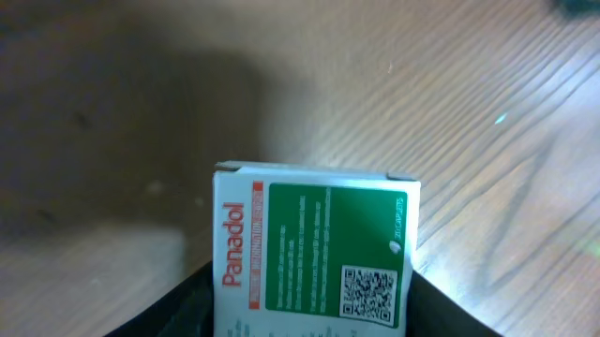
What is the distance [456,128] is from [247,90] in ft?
0.37

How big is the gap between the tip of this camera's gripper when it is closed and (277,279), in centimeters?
2.5

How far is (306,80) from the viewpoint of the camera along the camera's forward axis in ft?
0.45

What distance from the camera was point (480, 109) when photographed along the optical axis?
0.551 feet

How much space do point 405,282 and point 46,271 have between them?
13.1 centimetres

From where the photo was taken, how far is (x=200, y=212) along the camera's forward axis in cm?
13.0

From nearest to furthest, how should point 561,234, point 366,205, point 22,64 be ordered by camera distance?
point 366,205
point 22,64
point 561,234

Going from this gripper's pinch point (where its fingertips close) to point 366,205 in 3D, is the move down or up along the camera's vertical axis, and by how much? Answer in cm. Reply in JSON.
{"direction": "up", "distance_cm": 2.5}

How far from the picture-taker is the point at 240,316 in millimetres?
74

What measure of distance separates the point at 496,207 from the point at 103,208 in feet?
0.68

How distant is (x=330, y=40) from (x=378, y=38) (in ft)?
0.08

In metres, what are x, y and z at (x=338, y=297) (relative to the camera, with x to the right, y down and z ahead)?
(0.008, 0.030, 0.071)

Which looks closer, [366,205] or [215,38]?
[366,205]

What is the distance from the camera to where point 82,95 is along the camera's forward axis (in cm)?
11.1

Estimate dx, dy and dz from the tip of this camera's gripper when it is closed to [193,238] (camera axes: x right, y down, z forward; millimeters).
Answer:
(-46, -4, 36)

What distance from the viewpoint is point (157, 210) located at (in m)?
0.12

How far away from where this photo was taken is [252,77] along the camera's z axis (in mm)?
129

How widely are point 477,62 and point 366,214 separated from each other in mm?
140

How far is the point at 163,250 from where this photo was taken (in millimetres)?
128

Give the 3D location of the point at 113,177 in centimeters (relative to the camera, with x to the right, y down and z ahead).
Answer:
(-7.4, 0.3, 11.8)

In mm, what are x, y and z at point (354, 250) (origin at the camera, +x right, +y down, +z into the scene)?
(12, 19, 70)

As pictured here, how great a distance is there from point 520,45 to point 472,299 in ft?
0.50

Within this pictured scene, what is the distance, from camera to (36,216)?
11.2cm

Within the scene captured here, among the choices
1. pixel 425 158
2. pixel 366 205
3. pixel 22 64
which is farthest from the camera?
pixel 425 158

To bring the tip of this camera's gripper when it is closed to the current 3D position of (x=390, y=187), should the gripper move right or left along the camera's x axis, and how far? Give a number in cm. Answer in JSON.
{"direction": "right", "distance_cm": 2.1}

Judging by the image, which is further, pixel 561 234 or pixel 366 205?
pixel 561 234

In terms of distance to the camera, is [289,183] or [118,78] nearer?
[289,183]
